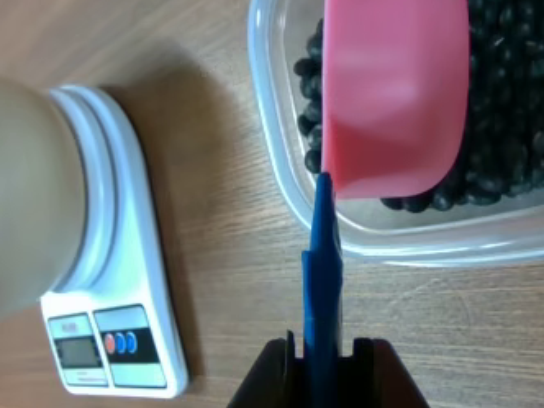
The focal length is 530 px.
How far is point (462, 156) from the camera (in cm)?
17.8
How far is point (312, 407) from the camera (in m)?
0.079
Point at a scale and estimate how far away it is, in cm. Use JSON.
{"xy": [110, 321], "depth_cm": 35.2}
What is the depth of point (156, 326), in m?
0.322
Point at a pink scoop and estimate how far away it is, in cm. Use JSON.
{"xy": [397, 5], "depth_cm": 12.6}
